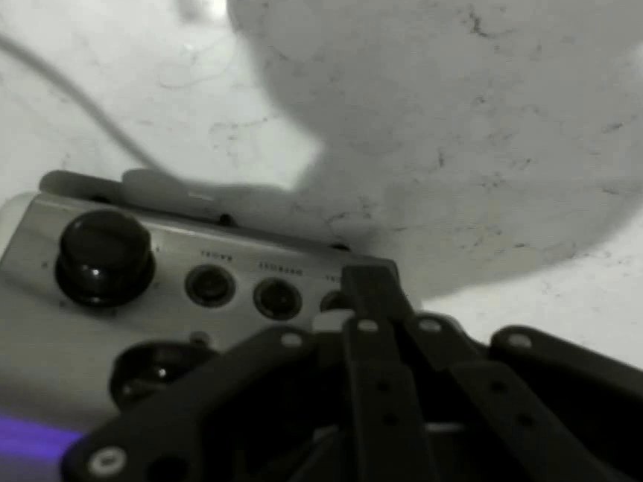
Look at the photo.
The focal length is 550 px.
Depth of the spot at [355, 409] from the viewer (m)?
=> 0.092 meters.
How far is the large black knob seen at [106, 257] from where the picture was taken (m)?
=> 0.159 meters.
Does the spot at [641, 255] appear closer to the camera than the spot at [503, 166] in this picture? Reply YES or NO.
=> NO.
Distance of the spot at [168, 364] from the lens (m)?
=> 0.155 meters.
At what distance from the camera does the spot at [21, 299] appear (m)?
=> 0.158 meters.
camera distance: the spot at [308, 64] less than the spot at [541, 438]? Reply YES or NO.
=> NO.
